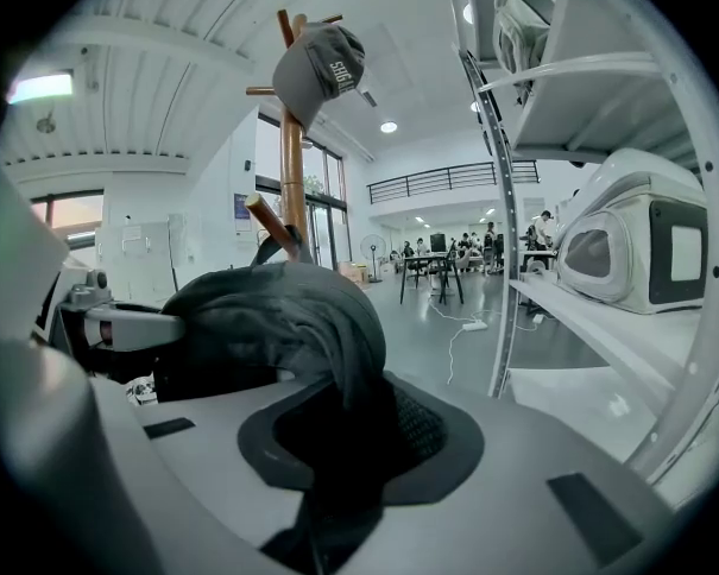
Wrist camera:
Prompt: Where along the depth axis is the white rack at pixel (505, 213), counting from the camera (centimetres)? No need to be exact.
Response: Its depth is about 43 centimeters.

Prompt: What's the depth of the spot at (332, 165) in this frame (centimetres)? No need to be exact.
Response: The spot at (332, 165) sits about 509 centimeters away.

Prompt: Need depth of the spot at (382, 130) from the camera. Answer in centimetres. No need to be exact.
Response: About 426 centimeters from the camera.

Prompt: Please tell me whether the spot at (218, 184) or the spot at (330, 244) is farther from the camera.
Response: The spot at (330, 244), I'd say.

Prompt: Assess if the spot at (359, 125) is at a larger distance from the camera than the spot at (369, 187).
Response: No

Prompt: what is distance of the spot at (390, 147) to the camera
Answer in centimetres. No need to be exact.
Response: It's roughly 513 centimeters from the lens.

